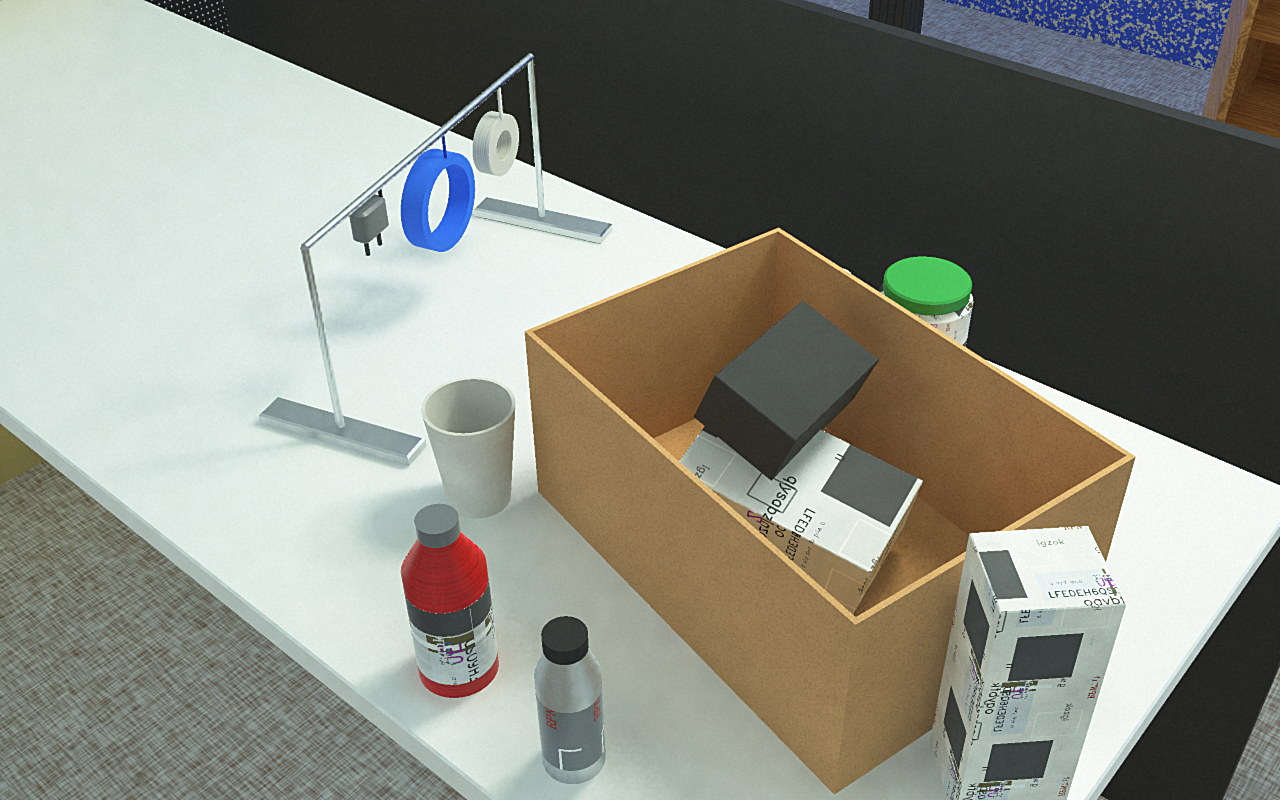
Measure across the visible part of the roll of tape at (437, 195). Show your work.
Real size: about 9.5 cm
Opposite edges: (425, 248), (449, 151)
Size in pixels = sqrt((449 - 425)^2 + (248 - 151)^2) = 100 px
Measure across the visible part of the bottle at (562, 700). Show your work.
Real size: about 4.2 cm
Opposite edges: (537, 703), (602, 697)
Size in pixels = sqrt((602 - 537)^2 + (703 - 697)^2) = 65 px
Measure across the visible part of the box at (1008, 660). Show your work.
Real size: about 9.9 cm
Opposite edges: (947, 649), (1103, 679)
Size in pixels = sqrt((1103 - 947)^2 + (679 - 649)^2) = 159 px
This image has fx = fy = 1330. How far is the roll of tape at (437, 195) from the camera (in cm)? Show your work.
Depth = focal length * real size / size in pixels = 1330 * 9.5 / 100 = 126.3 cm
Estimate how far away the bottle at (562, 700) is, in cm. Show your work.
Depth = focal length * real size / size in pixels = 1330 * 4.2 / 65 = 85.9 cm
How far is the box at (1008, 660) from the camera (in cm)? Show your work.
Depth = focal length * real size / size in pixels = 1330 * 9.9 / 159 = 82.8 cm
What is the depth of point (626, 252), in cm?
145.0
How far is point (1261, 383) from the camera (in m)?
1.38
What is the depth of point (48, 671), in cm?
205.6
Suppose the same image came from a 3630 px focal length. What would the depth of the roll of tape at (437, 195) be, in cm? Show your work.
Depth = focal length * real size / size in pixels = 3630 * 9.5 / 100 = 344.9 cm
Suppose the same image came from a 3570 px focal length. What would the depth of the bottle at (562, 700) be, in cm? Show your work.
Depth = focal length * real size / size in pixels = 3570 * 4.2 / 65 = 230.7 cm
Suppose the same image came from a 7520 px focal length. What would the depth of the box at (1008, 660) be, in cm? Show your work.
Depth = focal length * real size / size in pixels = 7520 * 9.9 / 159 = 468.2 cm
